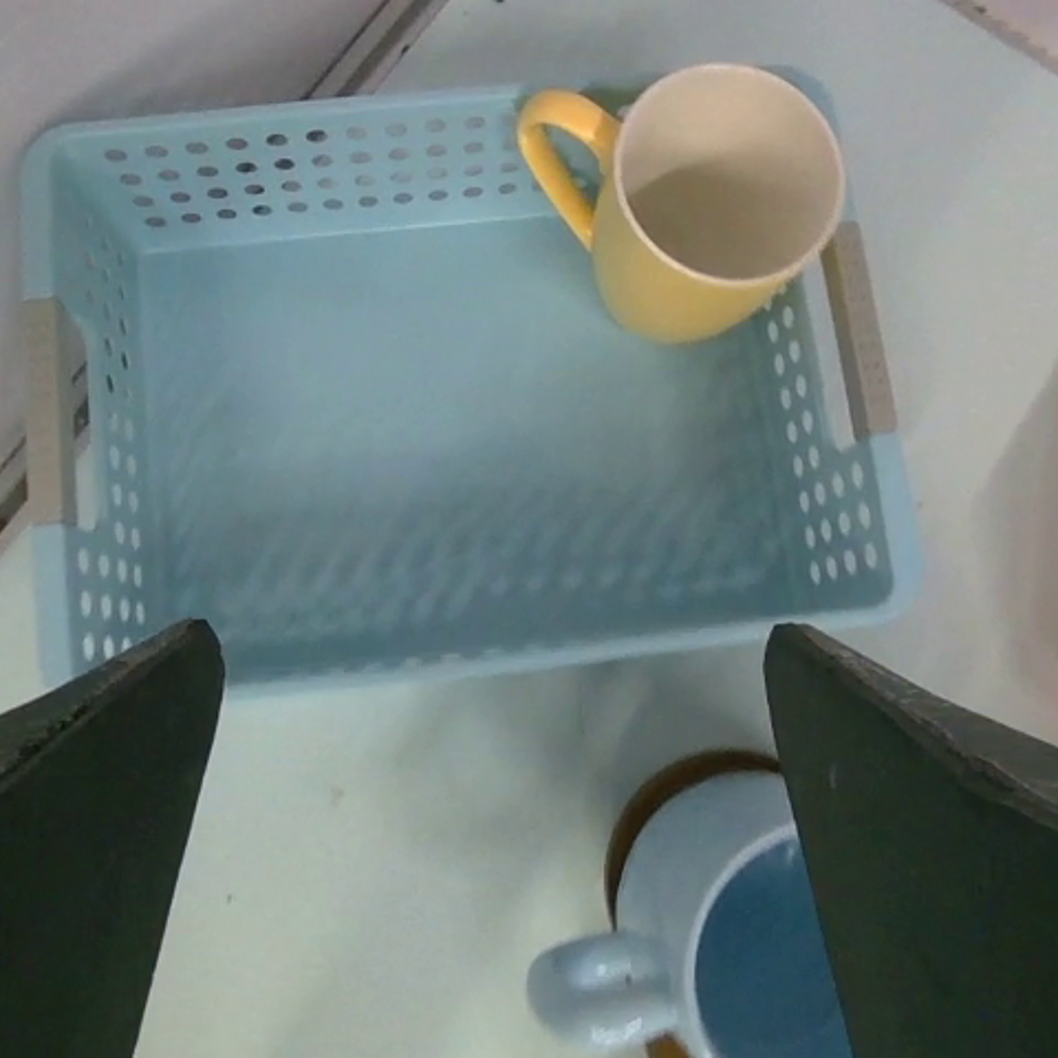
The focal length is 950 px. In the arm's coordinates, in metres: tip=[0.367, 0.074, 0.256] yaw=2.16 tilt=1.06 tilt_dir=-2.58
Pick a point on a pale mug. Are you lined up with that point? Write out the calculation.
Pale mug: at (710, 880)
Going straight down, the gripper lands at: (471, 683)
Offset right in the image ≈ 0.070 m
Offset up in the image ≈ -0.059 m
Image right, in the arm's axes = (cos(yaw), sin(yaw)) = (cos(2.16), sin(2.16)) = (-0.556, 0.831)
Image up, in the arm's axes = (-sin(yaw), cos(yaw)) = (-0.831, -0.556)
Move = offset right × image right + offset up × image up = 0.070 × (-0.556, 0.831) + (-0.059) × (-0.831, -0.556) = (0.010, 0.091) m
Target = tip + move = (0.367, 0.074) + (0.010, 0.091) = (0.377, 0.165) m
Length of the move = √(0.010² + 0.091²) = 0.092 m
Lined up (within 0.02 m)? 0.092 ≥ 0.02, so no
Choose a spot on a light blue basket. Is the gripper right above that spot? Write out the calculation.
Light blue basket: at (437, 483)
Going straight down, the gripper lands at: (471, 683)
Offset right in the image ≈ -0.013 m
Offset up in the image ≈ 0.086 m
Image right, in the arm's axes = (cos(yaw), sin(yaw)) = (cos(2.16), sin(2.16)) = (-0.556, 0.831)
Image up, in the arm's axes = (-sin(yaw), cos(yaw)) = (-0.831, -0.556)
Move = offset right × image right + offset up × image up = -0.013 × (-0.556, 0.831) + 0.086 × (-0.831, -0.556) = (-0.064, -0.059) m
Target = tip + move = (0.367, 0.074) + (-0.064, -0.059) = (0.303, 0.015) m
Length of the move = √((-0.064)² + (-0.059)²) = 0.087 m
Lined up (within 0.02 m)? 0.087 ≥ 0.02, so no
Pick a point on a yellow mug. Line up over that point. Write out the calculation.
Yellow mug: at (717, 210)
Going straight down, the gripper lands at: (471, 683)
Offset right in the image ≈ 0.098 m
Offset up in the image ≈ 0.188 m
Image right, in the arm's axes = (cos(yaw), sin(yaw)) = (cos(2.16), sin(2.16)) = (-0.556, 0.831)
Image up, in the arm's axes = (-sin(yaw), cos(yaw)) = (-0.831, -0.556)
Move = offset right × image right + offset up × image up = 0.098 × (-0.556, 0.831) + 0.188 × (-0.831, -0.556) = (-0.211, -0.023) m
Target = tip + move = (0.367, 0.074) + (-0.211, -0.023) = (0.156, 0.051) m
Length of the move = √((-0.211)² + (-0.023)²) = 0.212 m
Already lined up (within 0.02 m)? 0.212 ≥ 0.02, so no
